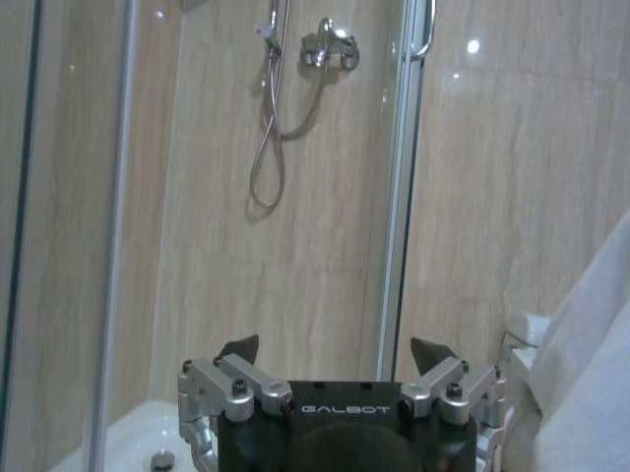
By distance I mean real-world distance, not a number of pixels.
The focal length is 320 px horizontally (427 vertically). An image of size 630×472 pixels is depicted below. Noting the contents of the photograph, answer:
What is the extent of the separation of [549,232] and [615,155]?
0.901 feet

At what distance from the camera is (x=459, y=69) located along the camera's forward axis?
109.5cm

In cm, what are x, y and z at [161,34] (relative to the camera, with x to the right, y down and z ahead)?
(-53.3, -52.0, 109.1)

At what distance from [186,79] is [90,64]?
38.1cm

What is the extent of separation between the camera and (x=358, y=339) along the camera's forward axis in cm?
108.3

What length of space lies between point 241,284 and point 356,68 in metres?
0.699

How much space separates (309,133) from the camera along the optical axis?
1.134m

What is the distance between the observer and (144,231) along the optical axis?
1.085 meters

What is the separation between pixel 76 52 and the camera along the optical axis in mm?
792

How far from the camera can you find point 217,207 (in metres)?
1.152

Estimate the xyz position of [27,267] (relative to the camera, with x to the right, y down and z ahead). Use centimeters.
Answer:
(-34.7, 2.6, 38.1)

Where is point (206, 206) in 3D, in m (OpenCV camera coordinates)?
(-0.404, -0.085, 1.156)

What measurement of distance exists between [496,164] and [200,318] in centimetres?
109.4

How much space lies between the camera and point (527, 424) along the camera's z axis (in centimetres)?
76.5

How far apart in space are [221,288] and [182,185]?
31.8 cm

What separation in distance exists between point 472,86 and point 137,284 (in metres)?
1.235

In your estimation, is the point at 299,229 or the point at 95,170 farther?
the point at 299,229

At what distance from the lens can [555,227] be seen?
1046mm

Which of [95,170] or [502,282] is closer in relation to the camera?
[95,170]

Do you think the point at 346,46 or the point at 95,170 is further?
the point at 346,46

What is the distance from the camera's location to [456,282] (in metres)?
1.071
